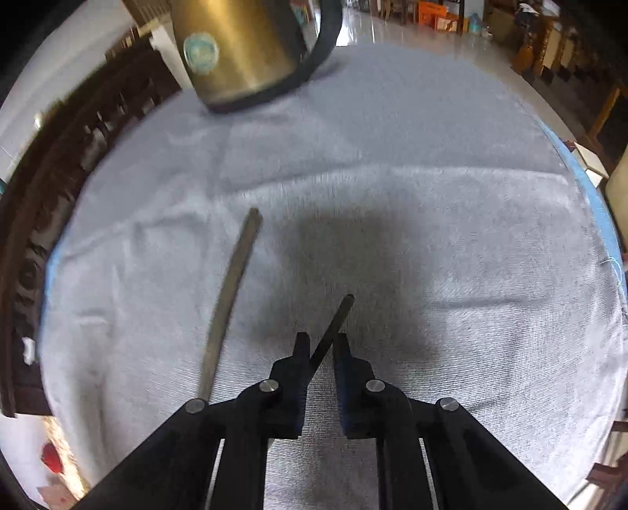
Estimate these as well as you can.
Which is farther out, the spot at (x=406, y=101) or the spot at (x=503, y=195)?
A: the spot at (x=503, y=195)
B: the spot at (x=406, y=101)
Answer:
B
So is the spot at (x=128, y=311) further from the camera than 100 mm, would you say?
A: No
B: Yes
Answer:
B
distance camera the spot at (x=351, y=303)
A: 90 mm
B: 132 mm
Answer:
B
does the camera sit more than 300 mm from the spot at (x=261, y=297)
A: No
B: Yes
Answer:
A
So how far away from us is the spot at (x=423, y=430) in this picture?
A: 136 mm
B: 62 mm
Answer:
B
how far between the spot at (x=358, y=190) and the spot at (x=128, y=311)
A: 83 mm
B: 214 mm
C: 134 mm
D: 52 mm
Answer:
B
